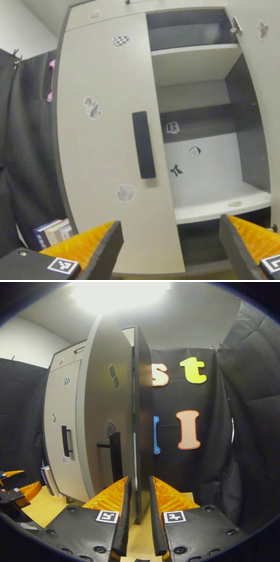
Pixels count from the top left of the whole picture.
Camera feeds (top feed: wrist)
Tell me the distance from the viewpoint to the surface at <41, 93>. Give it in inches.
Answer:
Somewhere near 44.9 in.
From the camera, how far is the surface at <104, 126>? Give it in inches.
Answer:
Roughly 17.3 in.
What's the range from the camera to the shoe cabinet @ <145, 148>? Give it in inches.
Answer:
About 14.9 in from the camera.
